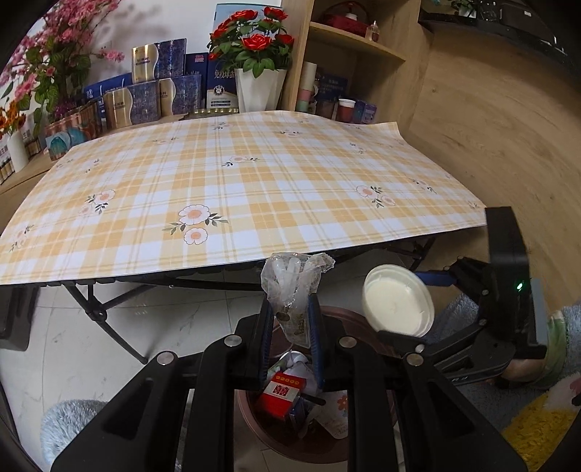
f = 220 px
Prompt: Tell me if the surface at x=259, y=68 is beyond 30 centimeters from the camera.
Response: yep

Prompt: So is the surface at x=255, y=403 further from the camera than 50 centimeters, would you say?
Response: nope

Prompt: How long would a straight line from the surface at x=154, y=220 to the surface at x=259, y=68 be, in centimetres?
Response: Close to 51.6 centimeters.

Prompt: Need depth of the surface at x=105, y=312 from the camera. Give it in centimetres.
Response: I'd say 30.6 centimeters.

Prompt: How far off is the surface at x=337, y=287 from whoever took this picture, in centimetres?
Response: About 80.7 centimeters from the camera.

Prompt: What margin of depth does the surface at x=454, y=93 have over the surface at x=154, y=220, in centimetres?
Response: About 28.2 centimeters further away.

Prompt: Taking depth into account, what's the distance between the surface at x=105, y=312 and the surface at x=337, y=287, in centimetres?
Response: It comes to 73.4 centimeters.

